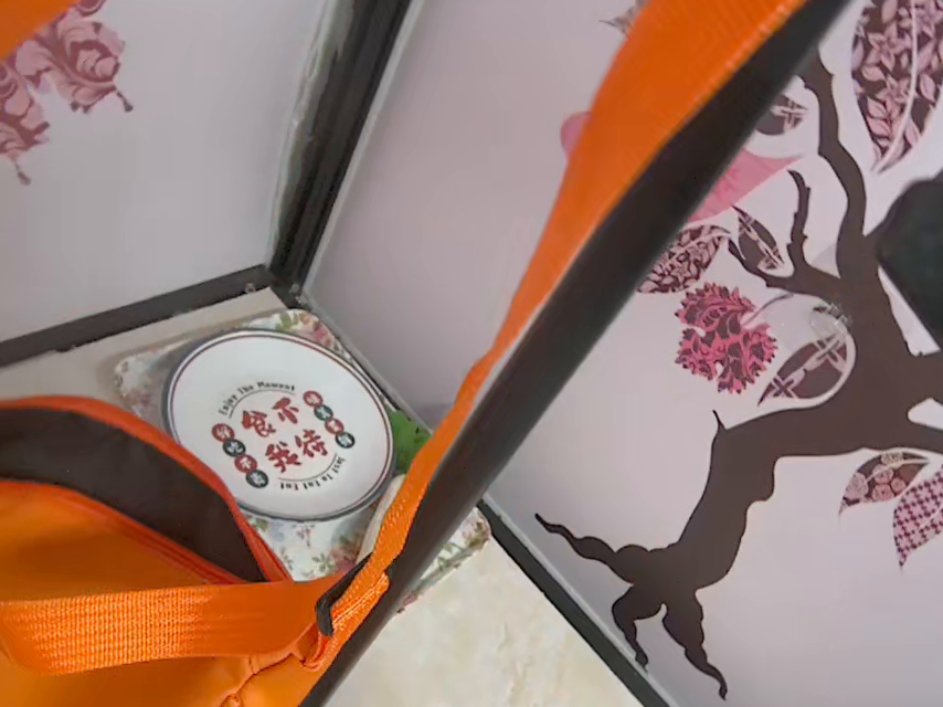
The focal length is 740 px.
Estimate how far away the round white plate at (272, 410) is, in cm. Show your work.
True span ≈ 20.0 cm
Edges: (204, 343), (365, 504)
Span in the image = sqrt((365 - 204)^2 + (504 - 343)^2) = 228 px
Depth = focal length * true span / span in the image = 740 * 20.0 / 228 = 64.9 cm
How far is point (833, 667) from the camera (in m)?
0.676
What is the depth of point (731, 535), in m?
0.679
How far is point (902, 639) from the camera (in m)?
0.628
